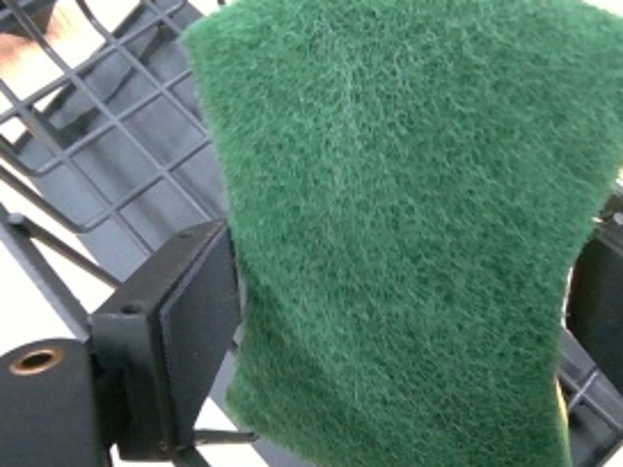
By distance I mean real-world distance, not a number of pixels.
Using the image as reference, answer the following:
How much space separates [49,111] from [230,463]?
14.9 cm

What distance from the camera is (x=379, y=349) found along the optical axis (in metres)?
0.085

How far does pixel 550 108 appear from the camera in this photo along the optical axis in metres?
0.073

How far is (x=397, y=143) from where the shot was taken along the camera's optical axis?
0.080 metres

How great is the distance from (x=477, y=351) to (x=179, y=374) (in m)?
0.047

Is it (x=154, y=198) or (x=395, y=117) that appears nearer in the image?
(x=395, y=117)

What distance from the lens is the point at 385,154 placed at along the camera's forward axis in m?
0.080

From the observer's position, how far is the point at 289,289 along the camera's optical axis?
89mm

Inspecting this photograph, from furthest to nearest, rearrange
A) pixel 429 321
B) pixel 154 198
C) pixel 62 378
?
1. pixel 154 198
2. pixel 429 321
3. pixel 62 378

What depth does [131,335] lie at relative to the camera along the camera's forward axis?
0.218 feet

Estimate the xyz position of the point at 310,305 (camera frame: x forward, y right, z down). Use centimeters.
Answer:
(8.8, 0.0, 1.3)

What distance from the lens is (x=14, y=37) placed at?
253 millimetres

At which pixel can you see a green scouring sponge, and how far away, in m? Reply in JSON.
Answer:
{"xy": [418, 236], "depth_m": 0.080}

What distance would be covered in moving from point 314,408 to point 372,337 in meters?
0.019

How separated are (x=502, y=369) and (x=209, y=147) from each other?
0.133 meters

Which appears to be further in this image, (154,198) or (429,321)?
(154,198)

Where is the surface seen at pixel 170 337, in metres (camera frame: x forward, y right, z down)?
(0.070, -0.019, 0.014)

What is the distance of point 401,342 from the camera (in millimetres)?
83
